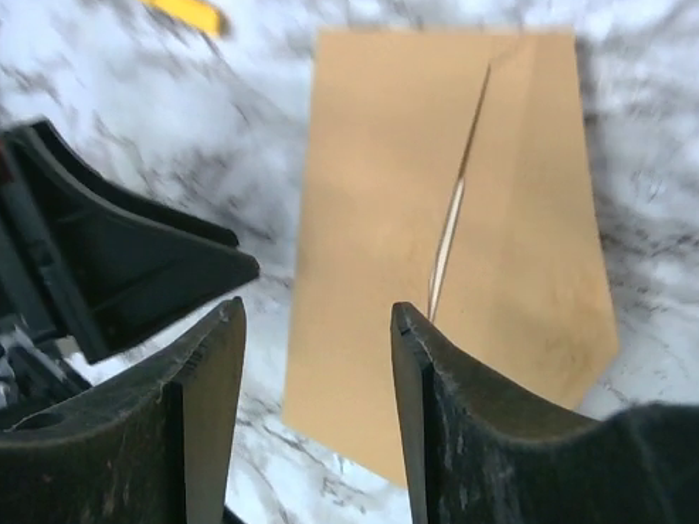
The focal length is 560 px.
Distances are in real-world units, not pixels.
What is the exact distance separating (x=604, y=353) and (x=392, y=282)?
0.099m

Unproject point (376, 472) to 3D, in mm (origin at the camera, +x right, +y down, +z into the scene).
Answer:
(14, 110, 294)

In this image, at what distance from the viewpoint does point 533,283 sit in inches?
9.11

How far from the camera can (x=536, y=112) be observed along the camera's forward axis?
0.221 m

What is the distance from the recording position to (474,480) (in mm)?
61

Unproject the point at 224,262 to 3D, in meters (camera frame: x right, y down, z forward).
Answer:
(-0.060, 0.000, 0.265)

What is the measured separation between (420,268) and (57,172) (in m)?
0.159

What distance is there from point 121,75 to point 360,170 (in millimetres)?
216

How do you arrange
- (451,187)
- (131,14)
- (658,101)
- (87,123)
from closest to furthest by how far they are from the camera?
(658,101) < (451,187) < (131,14) < (87,123)

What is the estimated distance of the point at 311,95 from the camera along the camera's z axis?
0.285 meters

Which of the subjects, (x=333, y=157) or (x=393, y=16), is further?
(x=333, y=157)

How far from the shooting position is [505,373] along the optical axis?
244 mm

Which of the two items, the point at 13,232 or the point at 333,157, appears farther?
the point at 333,157

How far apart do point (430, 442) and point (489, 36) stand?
0.191 m

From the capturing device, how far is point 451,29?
23.6cm

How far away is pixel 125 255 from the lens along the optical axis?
0.789 feet

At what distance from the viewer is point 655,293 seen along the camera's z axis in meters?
0.206

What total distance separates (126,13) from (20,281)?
0.233 m

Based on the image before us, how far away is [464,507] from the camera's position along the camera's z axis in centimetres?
6.6

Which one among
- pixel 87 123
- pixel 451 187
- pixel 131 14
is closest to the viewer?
pixel 451 187

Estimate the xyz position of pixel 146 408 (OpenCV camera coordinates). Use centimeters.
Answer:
(-2.9, 2.1, 8.0)

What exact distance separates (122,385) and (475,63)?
198 millimetres

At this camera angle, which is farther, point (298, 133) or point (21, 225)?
point (298, 133)
